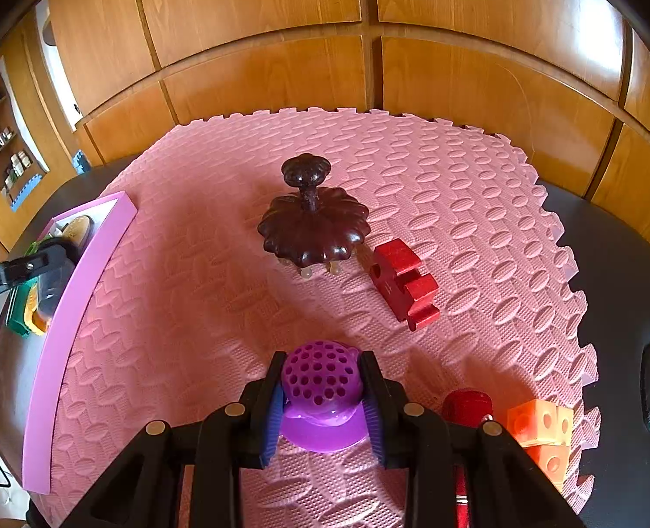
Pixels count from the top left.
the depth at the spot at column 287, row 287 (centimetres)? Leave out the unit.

16.4

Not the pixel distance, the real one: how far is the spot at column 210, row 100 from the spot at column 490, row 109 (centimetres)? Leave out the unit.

45.2

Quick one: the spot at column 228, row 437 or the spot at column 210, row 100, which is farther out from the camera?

spot at column 210, row 100

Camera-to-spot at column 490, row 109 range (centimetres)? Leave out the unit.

27.7

